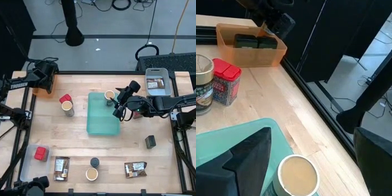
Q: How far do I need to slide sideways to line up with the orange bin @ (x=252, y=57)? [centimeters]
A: Left 13.1 cm.
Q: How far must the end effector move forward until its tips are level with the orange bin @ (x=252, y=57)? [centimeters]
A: About 42.7 cm.
